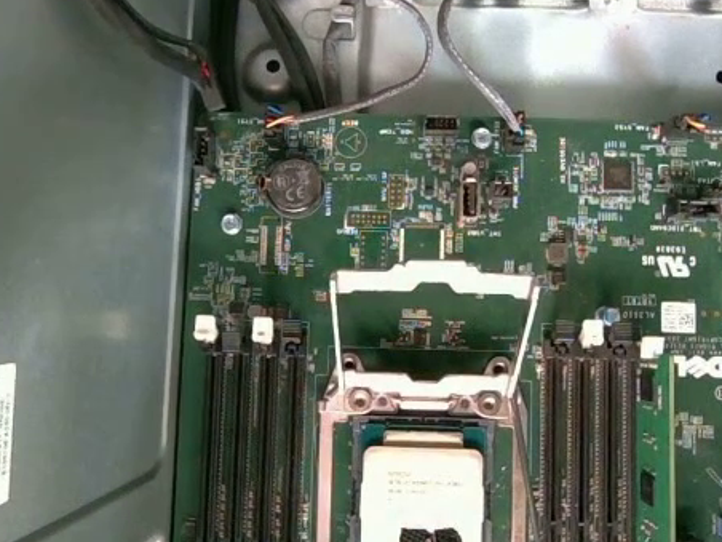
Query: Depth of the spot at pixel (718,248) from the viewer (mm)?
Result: 232 millimetres.
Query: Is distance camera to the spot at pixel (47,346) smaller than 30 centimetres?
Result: Yes.
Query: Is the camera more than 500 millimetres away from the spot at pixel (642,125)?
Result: No.
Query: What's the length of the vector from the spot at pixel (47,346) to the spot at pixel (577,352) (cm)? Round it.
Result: 17 centimetres.
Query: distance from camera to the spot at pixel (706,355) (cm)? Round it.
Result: 23 centimetres.
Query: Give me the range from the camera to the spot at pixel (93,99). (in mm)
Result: 174 millimetres.
